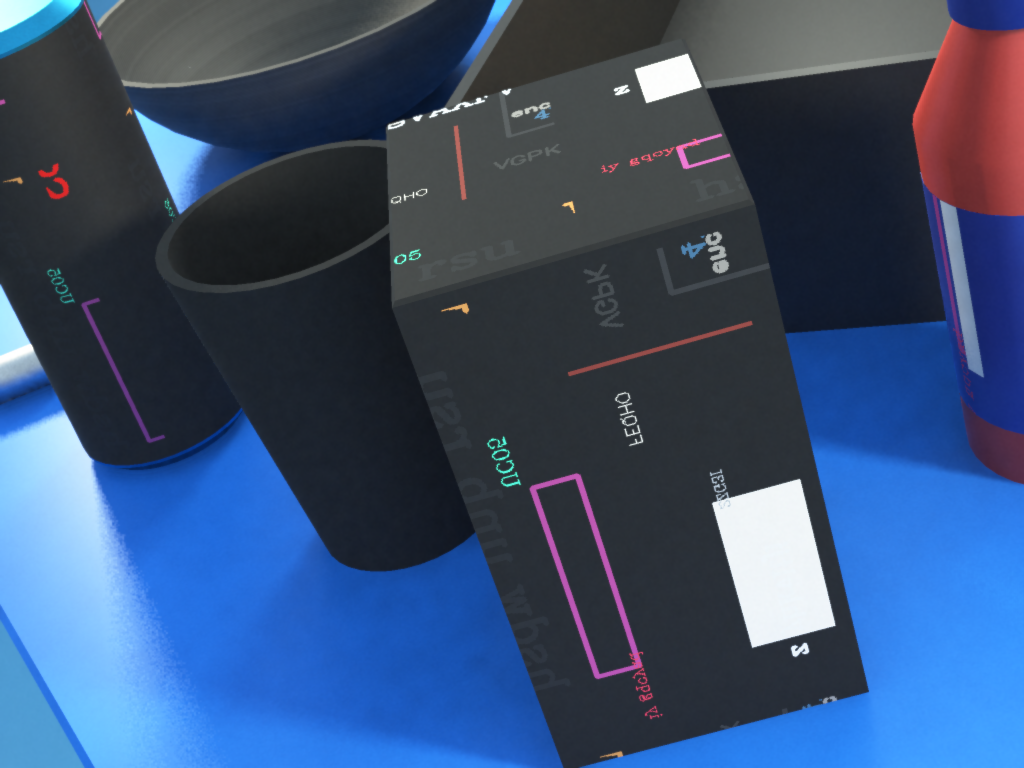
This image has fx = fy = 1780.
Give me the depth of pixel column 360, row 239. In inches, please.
17.7in

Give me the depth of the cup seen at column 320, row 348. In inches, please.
15.7in

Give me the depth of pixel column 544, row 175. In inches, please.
13.0in

